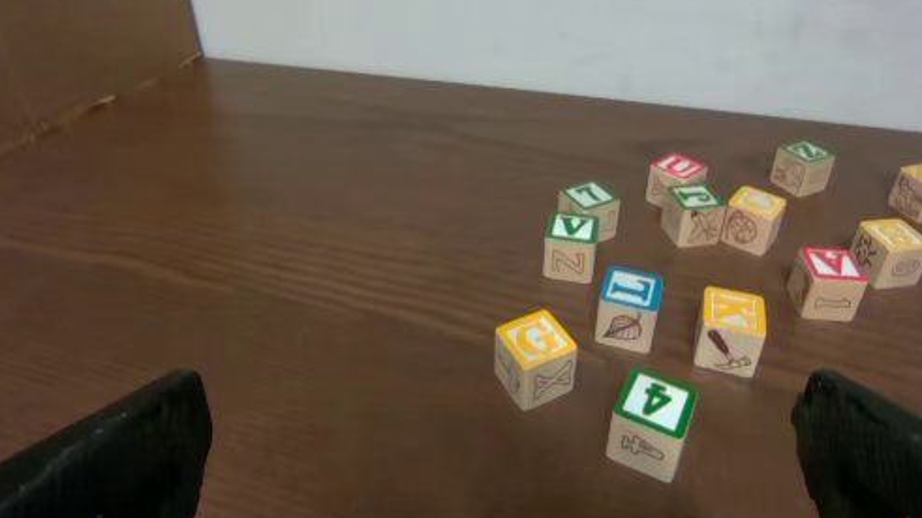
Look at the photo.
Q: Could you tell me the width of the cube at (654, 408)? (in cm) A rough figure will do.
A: 3 cm
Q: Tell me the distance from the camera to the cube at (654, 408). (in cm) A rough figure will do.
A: 26 cm
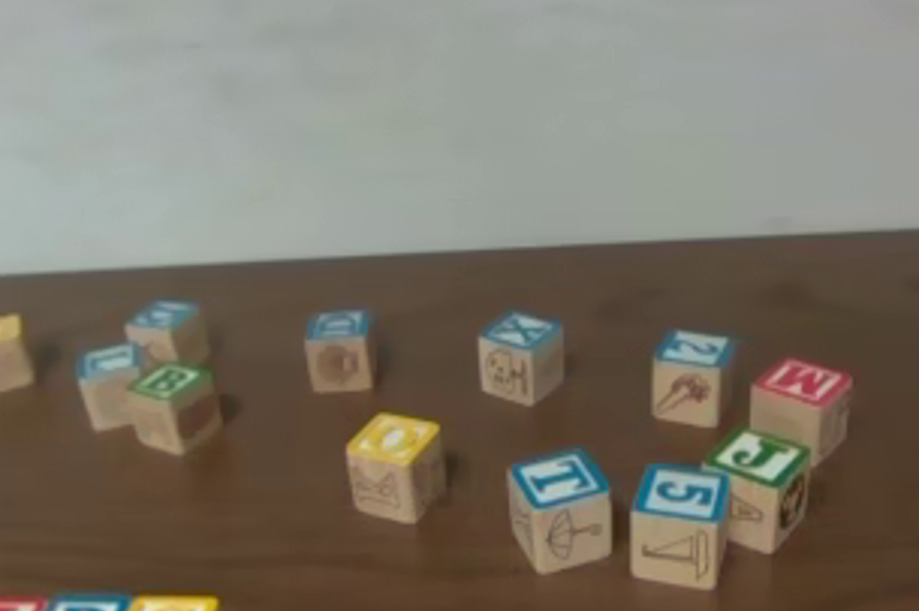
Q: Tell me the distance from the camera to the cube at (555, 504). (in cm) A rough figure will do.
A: 35 cm
